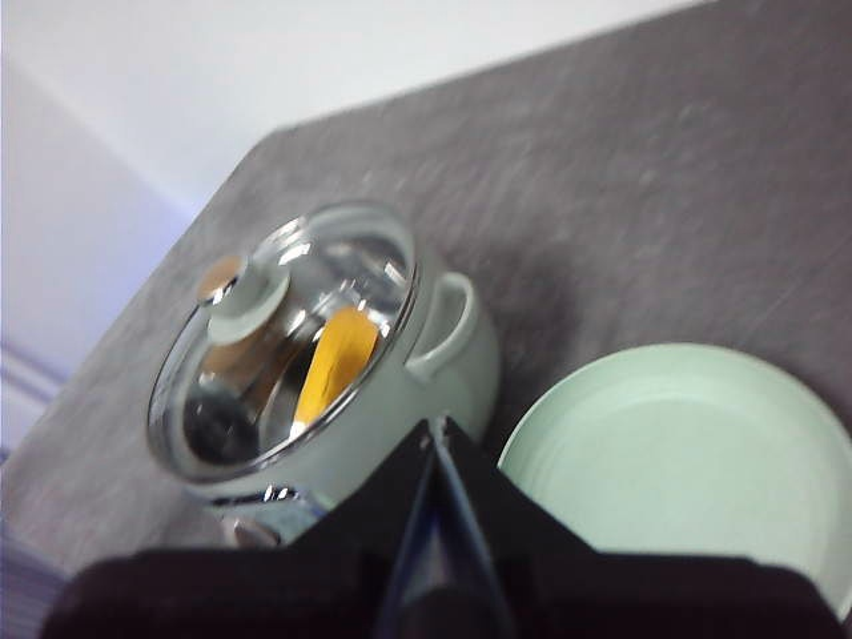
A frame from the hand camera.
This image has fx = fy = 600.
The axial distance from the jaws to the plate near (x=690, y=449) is 19.2 cm.
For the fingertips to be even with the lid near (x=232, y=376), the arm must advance 34.5 cm.
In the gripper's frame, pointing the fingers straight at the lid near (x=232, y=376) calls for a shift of 17.3 cm to the left and 15.9 cm down.
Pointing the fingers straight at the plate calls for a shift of 15.2 cm to the right and 13.1 cm down.
